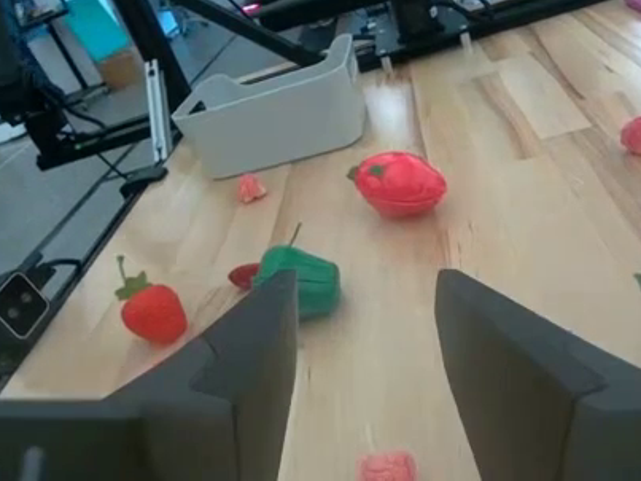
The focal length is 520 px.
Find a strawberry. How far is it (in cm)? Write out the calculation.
Position in the image: (155, 319)
Edge pixels: (118, 288), (183, 331)
Span in the image = sqrt((183 - 118)^2 + (331 - 288)^2) = 78 px
Physical span: about 5.8 cm
Depth = focal length * physical span / span in the image = 520 * 5.8 / 78 = 38.7 cm
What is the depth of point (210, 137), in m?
0.54
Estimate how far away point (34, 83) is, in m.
0.79
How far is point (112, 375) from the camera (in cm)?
35.4
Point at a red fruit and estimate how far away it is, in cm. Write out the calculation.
Position in the image: (398, 180)
Edge pixels: (373, 157), (426, 209)
Span in the image = sqrt((426 - 373)^2 + (209 - 157)^2) = 74 px
Physical span: about 5.5 cm
Depth = focal length * physical span / span in the image = 520 * 5.5 / 74 = 38.6 cm
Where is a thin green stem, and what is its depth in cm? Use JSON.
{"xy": [638, 276], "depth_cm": 27.6}
